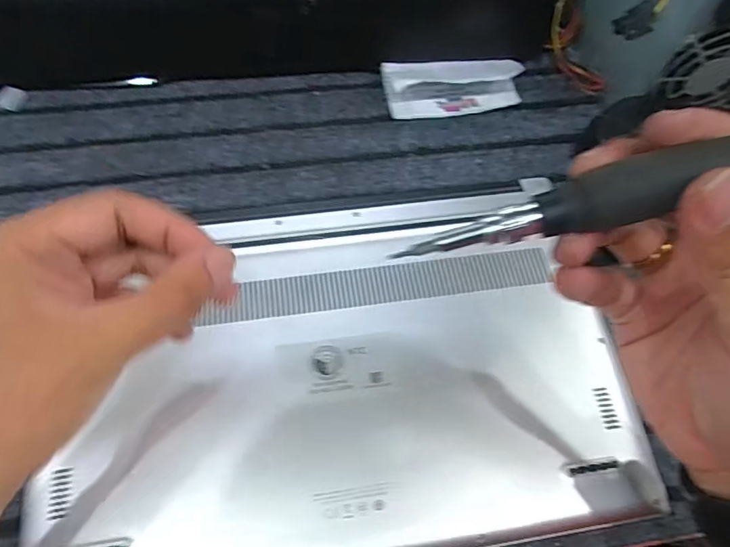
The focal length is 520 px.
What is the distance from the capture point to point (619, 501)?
27.1 centimetres

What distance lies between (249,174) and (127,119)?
0.339ft

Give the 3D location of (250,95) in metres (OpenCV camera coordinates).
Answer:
(-0.088, -0.137, 0.403)

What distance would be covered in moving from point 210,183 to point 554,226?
0.26m

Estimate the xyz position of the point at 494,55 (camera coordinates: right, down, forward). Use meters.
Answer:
(0.102, -0.173, 0.415)

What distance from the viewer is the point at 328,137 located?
0.39 metres

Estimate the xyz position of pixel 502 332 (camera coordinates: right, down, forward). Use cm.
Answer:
(8.0, 3.4, 30.4)

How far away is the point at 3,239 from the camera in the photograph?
7.20 inches

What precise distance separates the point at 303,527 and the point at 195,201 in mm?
218

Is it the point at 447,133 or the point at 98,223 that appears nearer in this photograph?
the point at 98,223

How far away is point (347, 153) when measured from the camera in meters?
0.38

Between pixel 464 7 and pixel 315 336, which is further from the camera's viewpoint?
pixel 464 7

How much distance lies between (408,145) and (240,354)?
19.7cm

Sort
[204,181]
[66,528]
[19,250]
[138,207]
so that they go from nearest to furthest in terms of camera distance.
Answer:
1. [19,250]
2. [138,207]
3. [66,528]
4. [204,181]

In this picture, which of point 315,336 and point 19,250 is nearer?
point 19,250

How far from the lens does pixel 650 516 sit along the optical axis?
0.891 ft

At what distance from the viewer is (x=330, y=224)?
336 mm

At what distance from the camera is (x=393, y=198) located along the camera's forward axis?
36.3cm

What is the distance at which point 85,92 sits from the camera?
39.5 cm

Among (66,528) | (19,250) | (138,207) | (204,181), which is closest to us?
(19,250)

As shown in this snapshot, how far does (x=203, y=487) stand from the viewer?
0.26 m

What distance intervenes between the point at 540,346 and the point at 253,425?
0.543 feet

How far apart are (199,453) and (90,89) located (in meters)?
0.29
